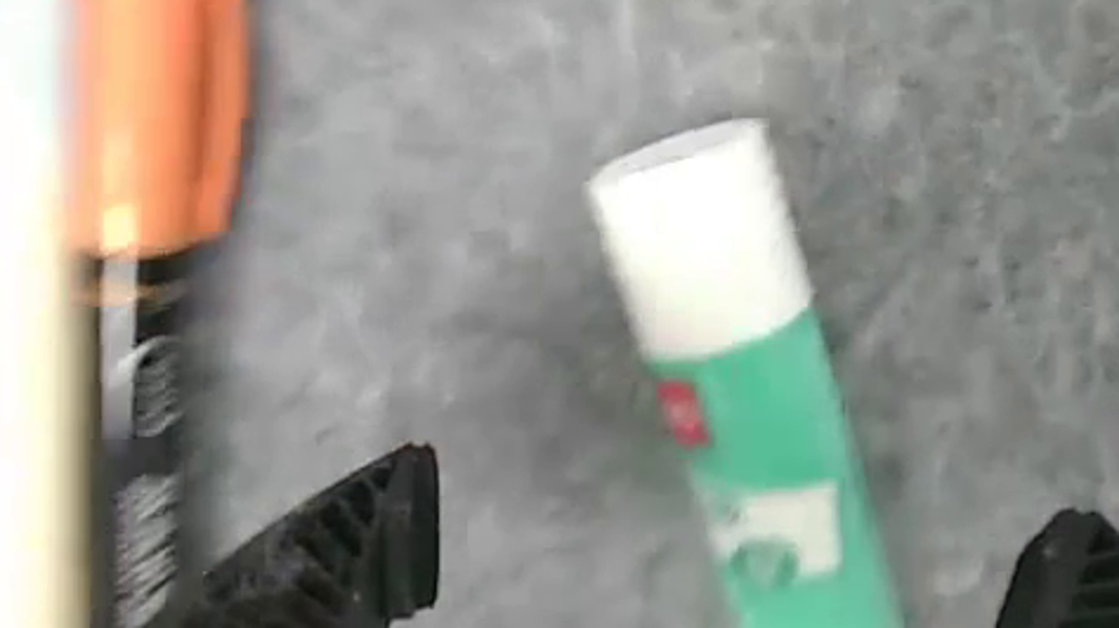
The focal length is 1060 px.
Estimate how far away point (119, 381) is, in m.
0.128
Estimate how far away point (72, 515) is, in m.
0.130
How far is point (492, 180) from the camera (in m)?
0.135
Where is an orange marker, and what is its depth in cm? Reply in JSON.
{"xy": [161, 17], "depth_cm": 12.1}
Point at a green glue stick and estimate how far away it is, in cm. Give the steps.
Position in the image: (690, 211)
Endpoints: (694, 487), (850, 441)
Size in pixels = √((850 - 694)² + (487 - 441)²) = 163 px
True size ≈ 1.9 cm
Depth = focal length × true size / size in pixels = 1060 × 1.9 / 163 = 12.4 cm
